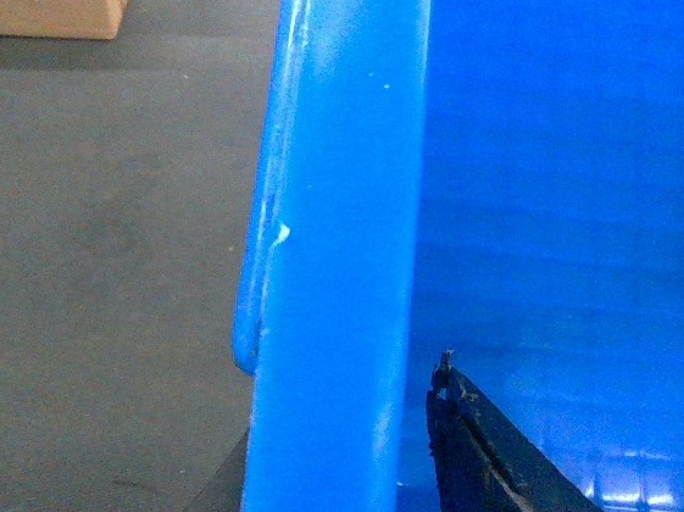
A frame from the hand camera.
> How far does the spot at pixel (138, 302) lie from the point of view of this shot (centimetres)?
approx. 42.6 centimetres
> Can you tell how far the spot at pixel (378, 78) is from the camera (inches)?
approx. 2.6 inches
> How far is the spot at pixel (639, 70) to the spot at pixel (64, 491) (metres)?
approx. 0.445 metres
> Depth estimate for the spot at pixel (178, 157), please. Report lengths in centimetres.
approx. 57.3 centimetres
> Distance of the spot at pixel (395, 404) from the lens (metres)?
approx. 0.061 metres
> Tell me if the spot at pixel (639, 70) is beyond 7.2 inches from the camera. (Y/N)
Y
